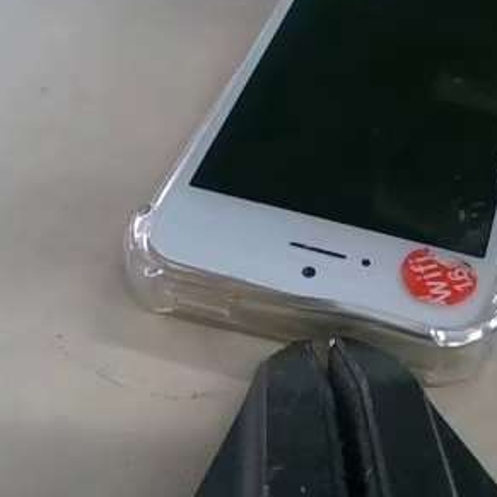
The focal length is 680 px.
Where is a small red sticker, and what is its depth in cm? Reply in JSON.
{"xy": [436, 277], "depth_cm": 9.9}
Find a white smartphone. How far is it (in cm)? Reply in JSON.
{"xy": [356, 169], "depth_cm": 11.2}
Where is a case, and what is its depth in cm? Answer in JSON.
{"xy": [443, 354], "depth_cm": 9.5}
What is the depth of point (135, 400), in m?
0.098
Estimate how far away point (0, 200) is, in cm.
12.5
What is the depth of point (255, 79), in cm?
12.5
